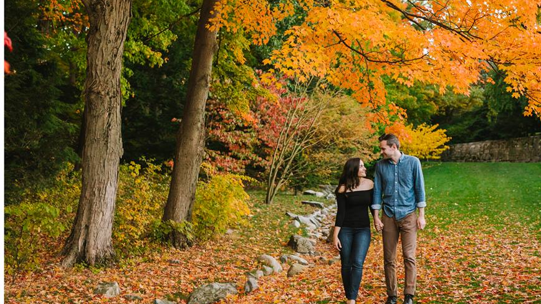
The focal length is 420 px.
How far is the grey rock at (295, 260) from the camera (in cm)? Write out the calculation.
Opposite edges: (285, 255), (308, 263)
Actual size ≈ 39.6 cm
Size in the image = √((308 - 285)² + (263 - 255)²) = 24 px
Depth = focal length · actual size / size in the image = 420 · 39.6 / 24 = 693.0 cm
